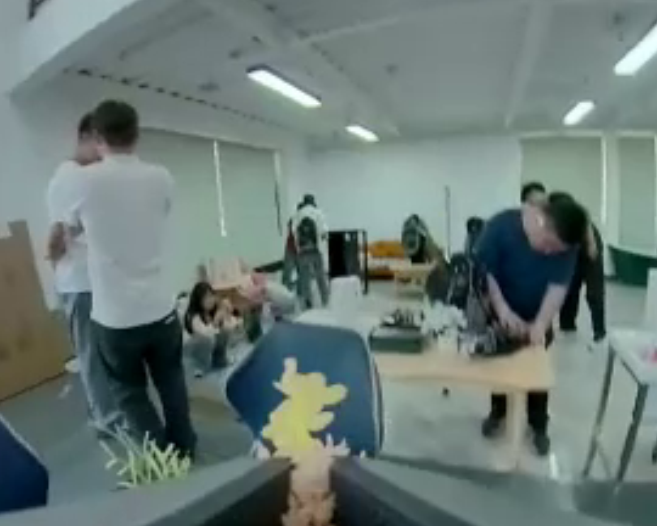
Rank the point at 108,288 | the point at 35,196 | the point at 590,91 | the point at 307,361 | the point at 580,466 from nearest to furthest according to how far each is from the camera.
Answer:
1. the point at 307,361
2. the point at 108,288
3. the point at 580,466
4. the point at 35,196
5. the point at 590,91

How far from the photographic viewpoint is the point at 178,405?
151.5 centimetres

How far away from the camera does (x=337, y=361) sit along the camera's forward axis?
2.819 ft

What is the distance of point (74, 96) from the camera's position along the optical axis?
9.441 feet

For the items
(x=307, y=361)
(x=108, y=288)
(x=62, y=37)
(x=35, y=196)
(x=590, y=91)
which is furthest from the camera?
(x=590, y=91)

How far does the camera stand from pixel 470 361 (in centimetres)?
151.0

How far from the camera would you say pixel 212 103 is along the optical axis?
454.1cm

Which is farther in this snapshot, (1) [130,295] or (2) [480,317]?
(2) [480,317]

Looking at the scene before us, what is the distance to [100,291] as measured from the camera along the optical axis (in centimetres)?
126.2

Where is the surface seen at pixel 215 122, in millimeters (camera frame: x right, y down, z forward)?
(-1524, -1912, 4714)

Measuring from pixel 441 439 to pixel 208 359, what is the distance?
82.45 inches

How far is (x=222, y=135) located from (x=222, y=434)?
4.157m

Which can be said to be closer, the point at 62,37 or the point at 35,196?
the point at 62,37

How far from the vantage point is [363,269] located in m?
5.836

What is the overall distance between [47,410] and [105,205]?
1855mm

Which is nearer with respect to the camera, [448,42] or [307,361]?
[307,361]

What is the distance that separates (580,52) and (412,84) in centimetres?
189.5

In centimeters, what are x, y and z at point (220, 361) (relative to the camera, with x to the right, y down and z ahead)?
(-101.6, 92.0, 327.0)

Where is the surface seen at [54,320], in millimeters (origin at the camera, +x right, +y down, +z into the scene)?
(-2266, 450, 2583)

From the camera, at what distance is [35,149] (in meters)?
2.602

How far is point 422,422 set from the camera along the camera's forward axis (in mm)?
2261

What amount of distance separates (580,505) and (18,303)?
3630mm

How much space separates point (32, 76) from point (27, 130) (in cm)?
54.2
